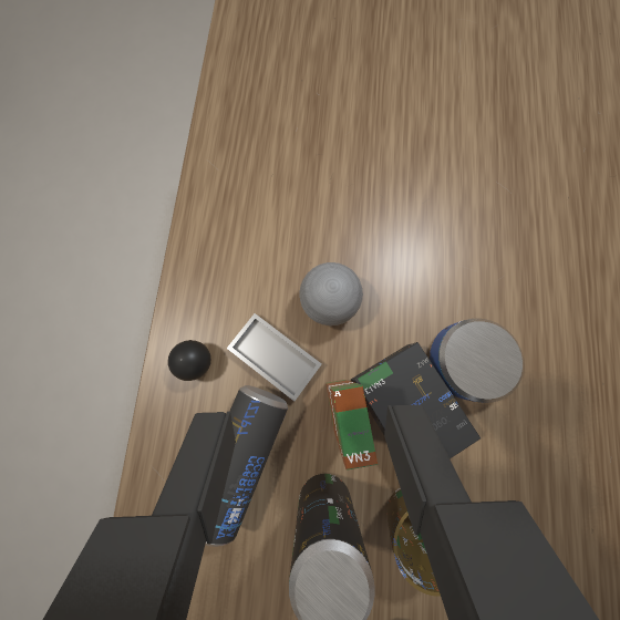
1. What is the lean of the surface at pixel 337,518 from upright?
roughly 0 degrees
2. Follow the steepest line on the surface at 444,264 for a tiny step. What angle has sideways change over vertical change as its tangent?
roughly 90 degrees
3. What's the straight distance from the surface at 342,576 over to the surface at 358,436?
roughly 8.0 centimetres
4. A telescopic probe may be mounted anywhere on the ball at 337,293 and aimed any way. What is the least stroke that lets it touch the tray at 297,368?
roughly 3.4 centimetres
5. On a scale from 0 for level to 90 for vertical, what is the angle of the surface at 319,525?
roughly 90 degrees
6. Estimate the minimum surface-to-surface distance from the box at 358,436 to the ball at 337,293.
roughly 5.7 centimetres
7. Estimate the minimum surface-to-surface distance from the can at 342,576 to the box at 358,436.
roughly 4.0 centimetres
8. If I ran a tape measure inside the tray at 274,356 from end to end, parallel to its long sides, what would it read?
roughly 8.5 centimetres
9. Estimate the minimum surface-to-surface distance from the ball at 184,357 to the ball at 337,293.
roughly 11.0 centimetres
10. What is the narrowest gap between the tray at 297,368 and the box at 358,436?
roughly 1.6 centimetres
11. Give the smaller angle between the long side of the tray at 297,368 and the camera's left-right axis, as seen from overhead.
roughly 37 degrees
